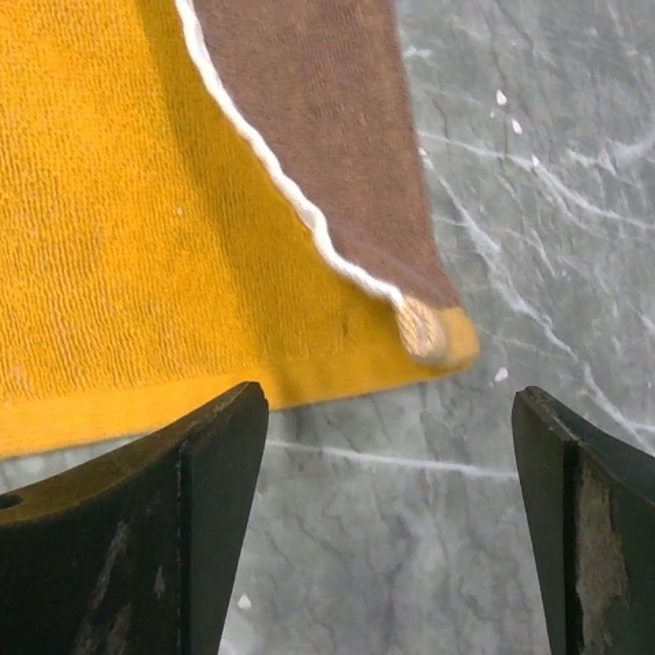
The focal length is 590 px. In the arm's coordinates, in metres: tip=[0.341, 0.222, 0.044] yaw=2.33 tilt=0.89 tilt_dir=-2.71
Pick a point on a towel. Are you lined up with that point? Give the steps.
Towel: pixel (128, 221)
Where the gripper would land, going straight down: (350, 381)
Gap right in the picture ≈ -0.061 m
Gap up in the picture ≈ 0.046 m
Picture right, in the arm's axes = (cos(yaw), sin(yaw)) = (cos(2.33), sin(2.33)) = (-0.688, 0.725)
Picture up, in the arm's axes = (-sin(yaw), cos(yaw)) = (-0.725, -0.688)
Move = gap right × picture right + gap up × picture up = -0.061 × (-0.688, 0.725) + 0.046 × (-0.725, -0.688) = (0.009, -0.076) m
Target = tip + move = (0.341, 0.222) + (0.009, -0.076) = (0.350, 0.146) m
Length of the move = √(0.009² + (-0.076)²) = 0.077 m
Lined up (within 0.02 m)? 0.077 ≥ 0.02, so no
